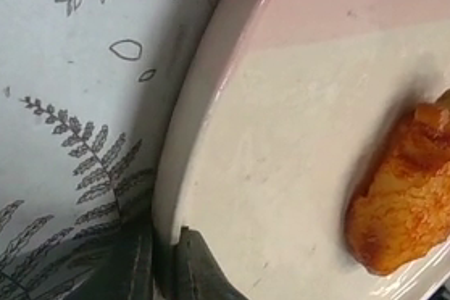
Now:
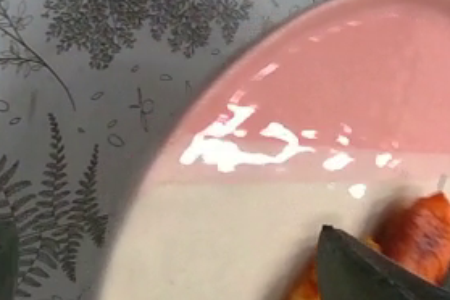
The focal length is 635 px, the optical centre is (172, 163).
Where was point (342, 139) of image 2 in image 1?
moved
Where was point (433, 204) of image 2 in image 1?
moved
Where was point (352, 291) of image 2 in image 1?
on the gripper
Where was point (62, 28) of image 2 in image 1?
out of view
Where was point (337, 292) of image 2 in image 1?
on the gripper
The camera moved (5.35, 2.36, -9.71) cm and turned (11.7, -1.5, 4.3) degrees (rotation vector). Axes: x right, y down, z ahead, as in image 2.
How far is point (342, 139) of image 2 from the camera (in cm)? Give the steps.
In image 1: it moved, so can't triangulate
Depth: about 21.2 cm
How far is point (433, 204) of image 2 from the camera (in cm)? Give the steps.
In image 1: it moved, so can't triangulate
Depth: about 23.7 cm
